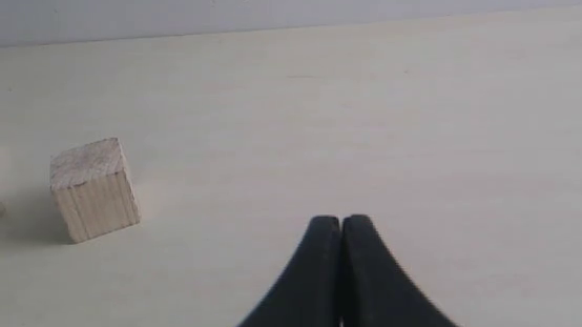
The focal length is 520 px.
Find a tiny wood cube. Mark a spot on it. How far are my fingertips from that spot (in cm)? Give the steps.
Where the fingertips would meet: pixel (340, 256), depth: about 12.0 cm
Tiny wood cube: pixel (91, 188), depth: about 37.0 cm
Ahead = object depth - fingertip depth = 37.0 - 12.0 = 25.0 cm
Right of the fingertips: about -17.3 cm
Down from the fingertips: about 2.2 cm
Straight-line distance = sqrt(ahead^2 + right^2 + down^2) = sqrt(25.0^2 + (-17.3)^2 + 2.2^2) = 30.5 cm
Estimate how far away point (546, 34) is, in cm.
63.8
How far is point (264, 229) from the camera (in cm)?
38.4
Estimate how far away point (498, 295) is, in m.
0.323
